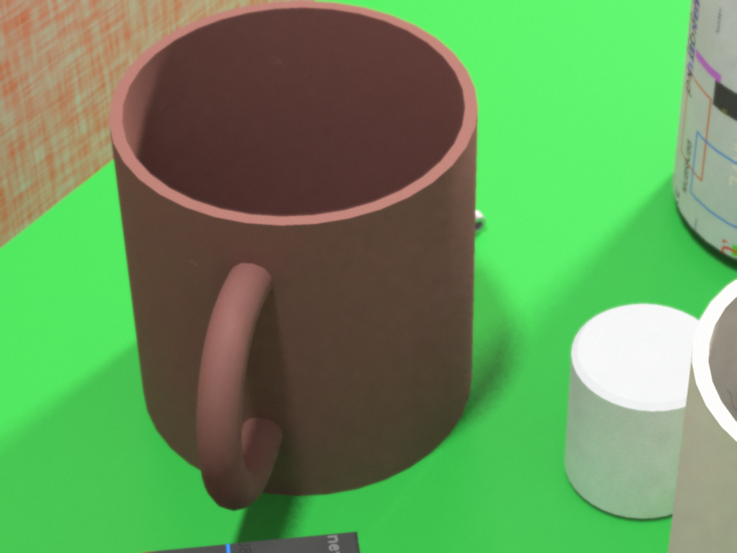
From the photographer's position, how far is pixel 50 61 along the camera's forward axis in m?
0.572

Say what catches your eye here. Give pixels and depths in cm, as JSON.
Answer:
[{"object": "cylinder", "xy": [629, 408], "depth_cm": 48.2}]

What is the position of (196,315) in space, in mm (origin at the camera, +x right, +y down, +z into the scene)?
(-40, 9, 483)

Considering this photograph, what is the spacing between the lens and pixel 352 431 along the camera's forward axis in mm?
502

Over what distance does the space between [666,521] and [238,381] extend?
0.121m

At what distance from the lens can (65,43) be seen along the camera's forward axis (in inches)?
22.61

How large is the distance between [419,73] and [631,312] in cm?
7.8

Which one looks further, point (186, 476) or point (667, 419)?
point (186, 476)

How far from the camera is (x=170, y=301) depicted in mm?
486

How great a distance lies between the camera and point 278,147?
0.546 metres

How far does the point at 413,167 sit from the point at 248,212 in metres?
0.050

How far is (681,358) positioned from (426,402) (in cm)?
6.4

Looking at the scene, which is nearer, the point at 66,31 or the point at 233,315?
the point at 233,315

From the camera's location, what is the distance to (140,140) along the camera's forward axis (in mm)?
509

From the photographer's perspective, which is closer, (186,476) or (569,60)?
(186,476)

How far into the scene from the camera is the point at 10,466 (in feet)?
1.718

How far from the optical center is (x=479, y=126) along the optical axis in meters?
0.623

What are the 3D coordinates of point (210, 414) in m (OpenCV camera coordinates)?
(-0.034, 0.030, 0.450)
